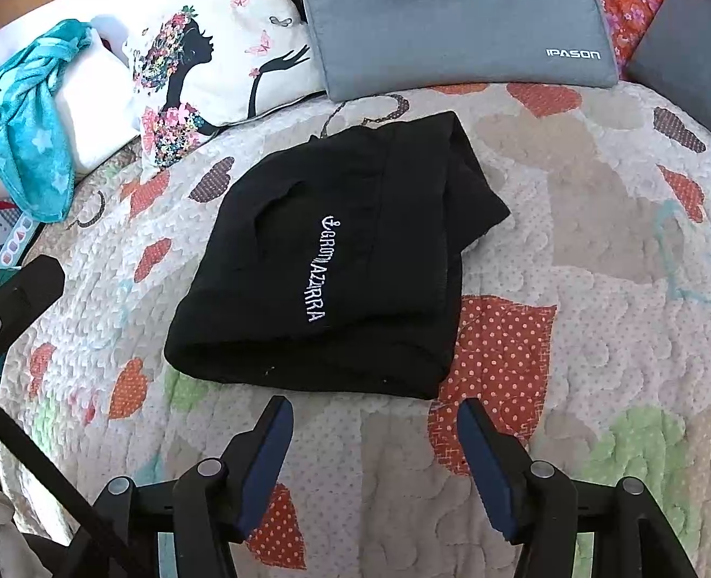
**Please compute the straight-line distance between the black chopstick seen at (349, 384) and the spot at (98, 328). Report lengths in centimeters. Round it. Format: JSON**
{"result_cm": null}

